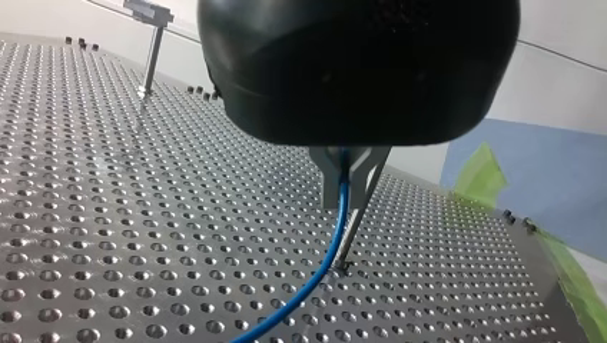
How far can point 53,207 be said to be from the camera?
0.267 m

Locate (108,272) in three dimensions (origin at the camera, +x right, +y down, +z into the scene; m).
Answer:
(-0.104, 0.045, 0.227)

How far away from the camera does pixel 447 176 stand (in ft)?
3.182

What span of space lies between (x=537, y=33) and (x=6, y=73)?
116.0cm

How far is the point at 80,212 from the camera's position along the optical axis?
0.269 metres

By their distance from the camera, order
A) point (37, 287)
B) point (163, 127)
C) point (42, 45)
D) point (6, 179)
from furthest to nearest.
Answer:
point (42, 45) → point (163, 127) → point (6, 179) → point (37, 287)

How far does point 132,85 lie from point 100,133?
233 millimetres

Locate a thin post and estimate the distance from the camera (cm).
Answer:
(352,232), 30.9 cm

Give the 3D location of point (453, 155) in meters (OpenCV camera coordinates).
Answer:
(0.335, -0.070, 1.009)

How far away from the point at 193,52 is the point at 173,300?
1.104 m

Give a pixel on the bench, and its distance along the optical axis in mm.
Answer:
(108, 215), 276 mm

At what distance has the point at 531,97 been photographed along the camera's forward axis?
1.168 meters

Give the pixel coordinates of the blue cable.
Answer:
(308,290)

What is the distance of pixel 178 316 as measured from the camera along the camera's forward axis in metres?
0.213

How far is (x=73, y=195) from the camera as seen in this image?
28.5cm

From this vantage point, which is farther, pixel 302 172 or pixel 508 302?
pixel 302 172

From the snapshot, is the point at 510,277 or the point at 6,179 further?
the point at 510,277

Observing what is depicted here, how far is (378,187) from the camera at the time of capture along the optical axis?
549mm

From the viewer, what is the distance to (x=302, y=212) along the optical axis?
389 mm

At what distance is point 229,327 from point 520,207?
2.578 feet
